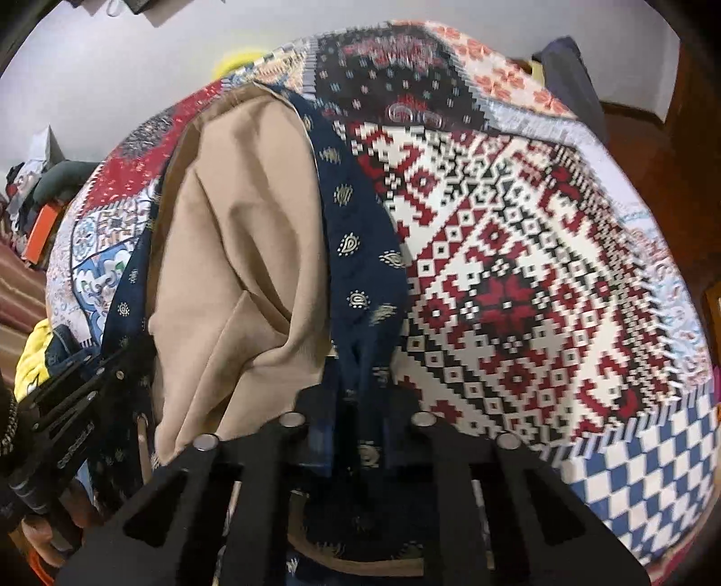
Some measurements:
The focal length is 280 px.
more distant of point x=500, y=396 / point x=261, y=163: Point x=261, y=163
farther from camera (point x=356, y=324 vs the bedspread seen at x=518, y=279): The bedspread seen at x=518, y=279
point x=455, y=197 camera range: 15.6 centimetres
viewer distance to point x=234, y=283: 12.5 centimetres
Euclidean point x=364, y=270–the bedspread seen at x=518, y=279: 8.8 centimetres
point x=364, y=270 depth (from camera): 11.8 centimetres
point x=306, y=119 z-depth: 14.3 centimetres
